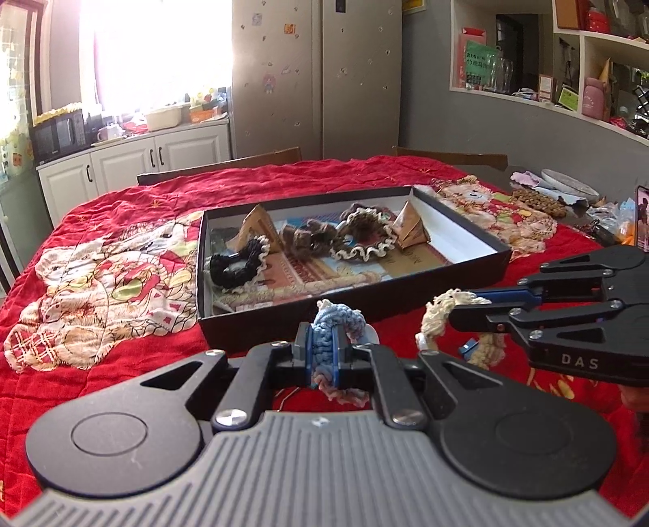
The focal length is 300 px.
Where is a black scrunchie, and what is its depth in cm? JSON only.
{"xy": [228, 279], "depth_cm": 27.8}
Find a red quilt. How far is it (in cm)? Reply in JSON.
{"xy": [106, 226], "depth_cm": 42.7}
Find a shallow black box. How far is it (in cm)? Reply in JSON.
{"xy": [251, 324], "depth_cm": 21.8}
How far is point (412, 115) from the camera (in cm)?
152.3
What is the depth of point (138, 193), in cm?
52.4
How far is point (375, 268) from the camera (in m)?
0.32
